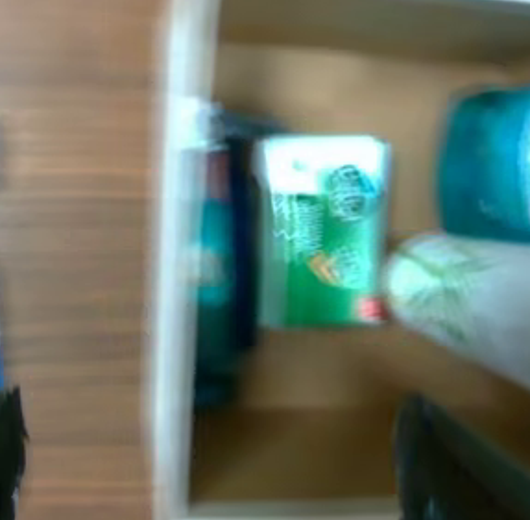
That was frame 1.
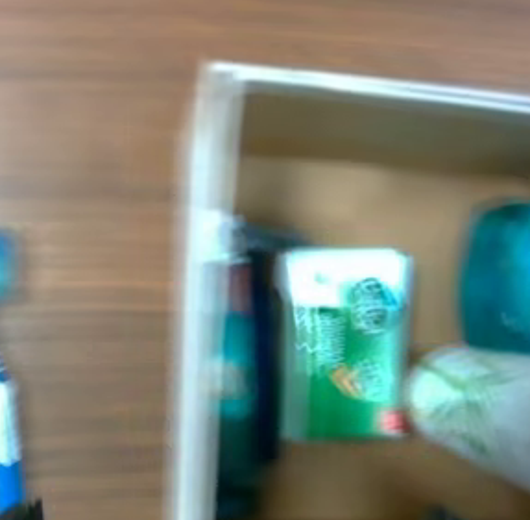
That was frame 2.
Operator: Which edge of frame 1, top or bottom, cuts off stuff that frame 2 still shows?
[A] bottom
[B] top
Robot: [B] top
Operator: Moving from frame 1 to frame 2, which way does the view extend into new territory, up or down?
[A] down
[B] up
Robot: [B] up
